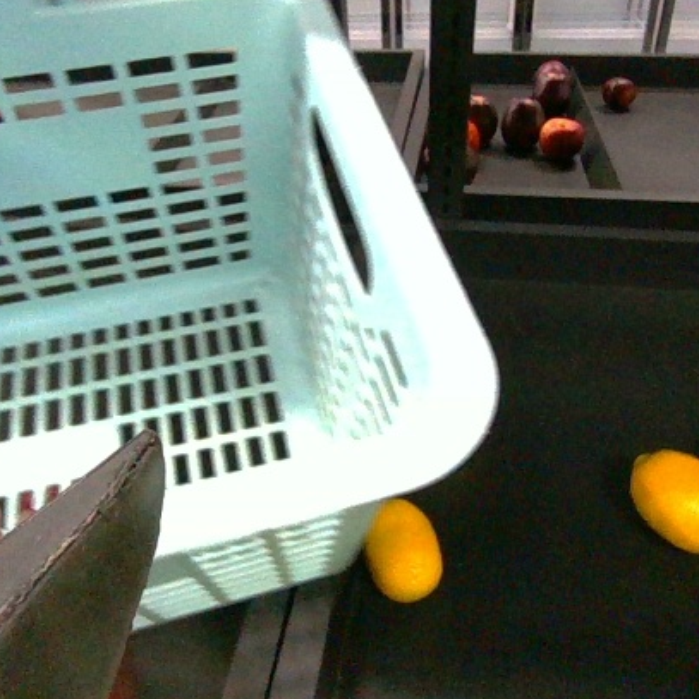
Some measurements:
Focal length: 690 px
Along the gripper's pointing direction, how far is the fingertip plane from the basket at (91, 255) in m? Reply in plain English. Approximately 0.294m.
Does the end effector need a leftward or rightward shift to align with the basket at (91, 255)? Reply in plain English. Left!
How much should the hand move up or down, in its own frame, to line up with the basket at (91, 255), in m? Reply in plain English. Move 0.108m down.
